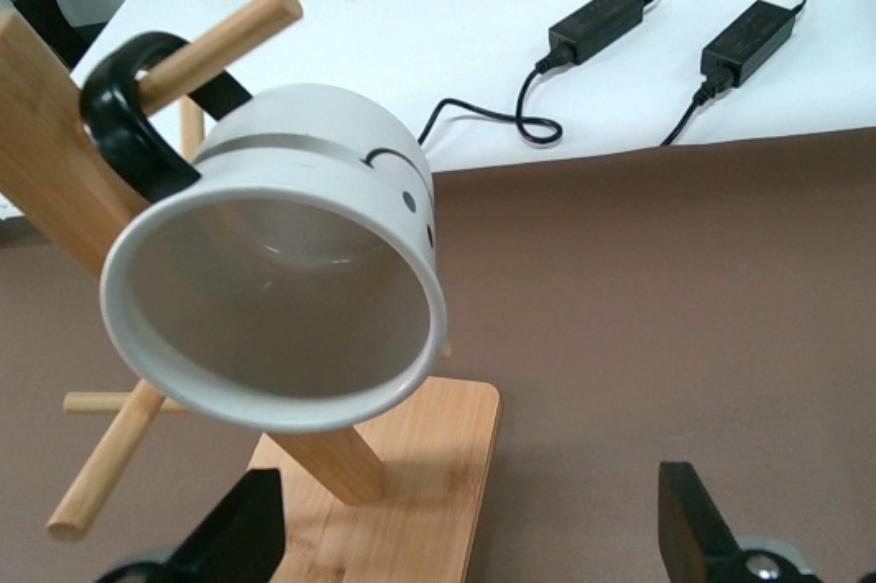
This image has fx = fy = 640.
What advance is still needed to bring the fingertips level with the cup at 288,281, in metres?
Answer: About 0.071 m
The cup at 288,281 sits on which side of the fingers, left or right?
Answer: Left
